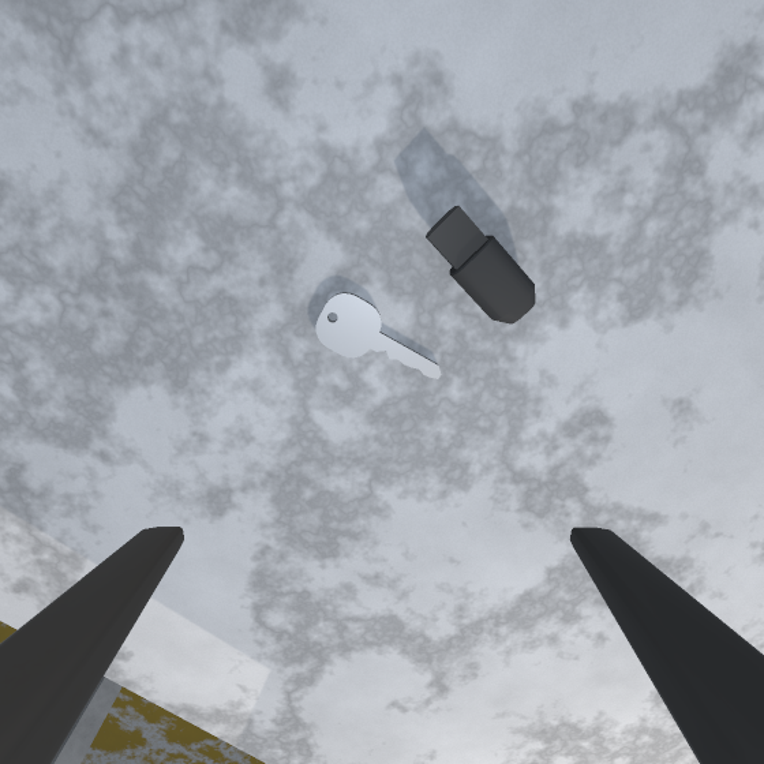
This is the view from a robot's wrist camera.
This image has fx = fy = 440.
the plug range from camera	15 cm
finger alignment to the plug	Right by 4 cm, up by 4 cm
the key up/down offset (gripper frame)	Up by 2 cm
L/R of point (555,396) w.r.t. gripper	Right
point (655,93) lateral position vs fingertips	Right by 10 cm
